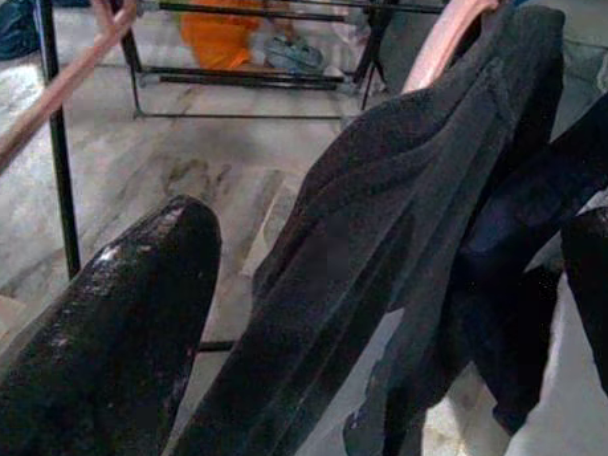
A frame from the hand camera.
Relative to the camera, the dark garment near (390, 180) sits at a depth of 0.133 metres.
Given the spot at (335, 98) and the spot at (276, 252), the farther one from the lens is the spot at (335, 98).
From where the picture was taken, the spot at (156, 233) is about 0.083 metres away.
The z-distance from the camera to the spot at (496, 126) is 0.194 metres.
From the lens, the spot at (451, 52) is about 0.178 metres away.
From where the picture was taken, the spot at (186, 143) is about 1.178 metres away.
